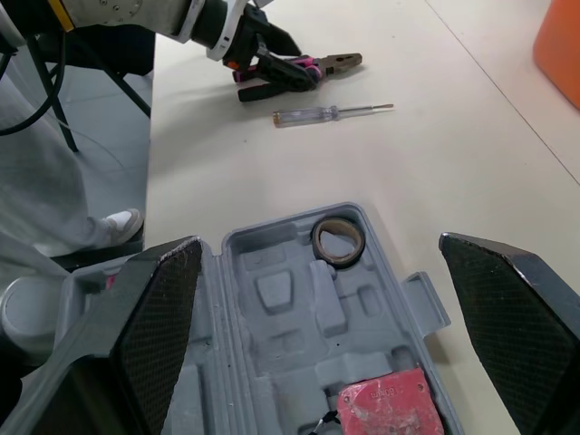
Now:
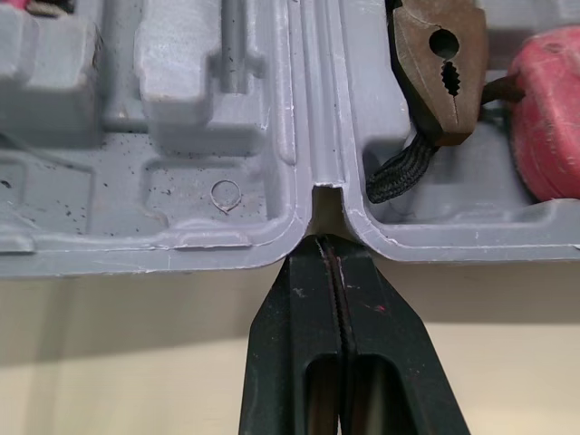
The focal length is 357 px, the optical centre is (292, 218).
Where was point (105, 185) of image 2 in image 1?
out of view
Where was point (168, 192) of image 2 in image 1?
out of view
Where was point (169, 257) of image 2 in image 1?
out of view
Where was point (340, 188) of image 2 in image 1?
out of view
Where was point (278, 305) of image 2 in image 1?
on the gripper
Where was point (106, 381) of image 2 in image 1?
out of view
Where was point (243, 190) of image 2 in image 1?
out of view
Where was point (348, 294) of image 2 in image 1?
on the gripper
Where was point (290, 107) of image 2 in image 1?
out of view
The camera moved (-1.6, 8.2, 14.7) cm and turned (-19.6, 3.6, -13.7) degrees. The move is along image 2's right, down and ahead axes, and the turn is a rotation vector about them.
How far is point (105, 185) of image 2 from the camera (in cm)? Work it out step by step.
In image 1: out of view, so can't triangulate
Estimated depth ~ 9.7 cm
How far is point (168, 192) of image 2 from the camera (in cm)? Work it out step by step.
In image 1: out of view, so can't triangulate
Estimated depth ~ 10.0 cm
